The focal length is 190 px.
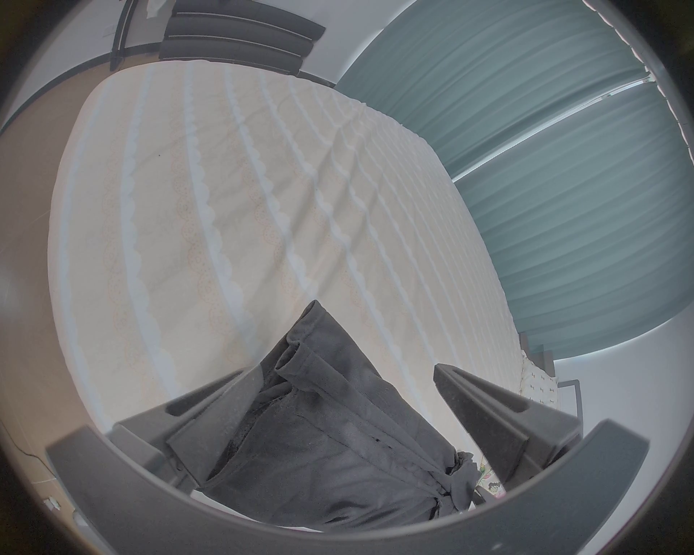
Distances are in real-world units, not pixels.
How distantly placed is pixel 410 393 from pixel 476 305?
0.438 metres

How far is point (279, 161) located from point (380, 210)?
194 millimetres

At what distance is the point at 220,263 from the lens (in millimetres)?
152

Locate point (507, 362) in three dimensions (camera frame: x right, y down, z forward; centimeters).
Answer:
(77.2, 40.5, 67.6)

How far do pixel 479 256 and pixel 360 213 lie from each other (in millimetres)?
759

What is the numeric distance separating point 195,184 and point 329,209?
16.9 cm

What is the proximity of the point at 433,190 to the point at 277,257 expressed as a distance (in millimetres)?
644

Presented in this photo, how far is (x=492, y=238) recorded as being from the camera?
1.196 m

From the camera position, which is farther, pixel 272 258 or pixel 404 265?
pixel 404 265

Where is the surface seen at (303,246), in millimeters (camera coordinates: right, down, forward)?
(-49, -36, 213)

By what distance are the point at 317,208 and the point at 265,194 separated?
70 millimetres

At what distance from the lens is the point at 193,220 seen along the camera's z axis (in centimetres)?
14.5

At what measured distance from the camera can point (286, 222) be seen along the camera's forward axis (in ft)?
0.681

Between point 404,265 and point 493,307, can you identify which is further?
point 493,307

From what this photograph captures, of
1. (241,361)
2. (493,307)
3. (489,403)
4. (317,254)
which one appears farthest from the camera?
(493,307)

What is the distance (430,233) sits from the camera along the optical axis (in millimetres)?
450

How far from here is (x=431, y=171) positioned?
0.721m

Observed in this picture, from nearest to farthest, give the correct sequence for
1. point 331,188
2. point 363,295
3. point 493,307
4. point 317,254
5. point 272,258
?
point 272,258 < point 317,254 < point 363,295 < point 331,188 < point 493,307

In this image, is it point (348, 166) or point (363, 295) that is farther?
point (348, 166)

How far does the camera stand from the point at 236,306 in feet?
0.495

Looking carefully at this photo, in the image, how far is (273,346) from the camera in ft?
0.522

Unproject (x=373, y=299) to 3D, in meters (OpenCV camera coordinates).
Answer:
(0.037, 0.030, 0.254)

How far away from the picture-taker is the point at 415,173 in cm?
55.5
